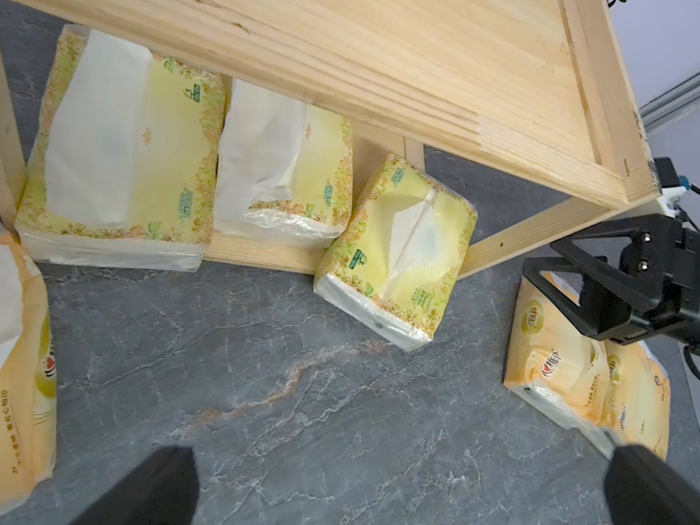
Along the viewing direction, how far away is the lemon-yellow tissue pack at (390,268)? 335 millimetres
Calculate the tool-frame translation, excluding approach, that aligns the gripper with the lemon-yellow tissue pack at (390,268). 1 millimetre to the left and 94 millimetres down
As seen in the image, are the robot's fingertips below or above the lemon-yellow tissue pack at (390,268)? below
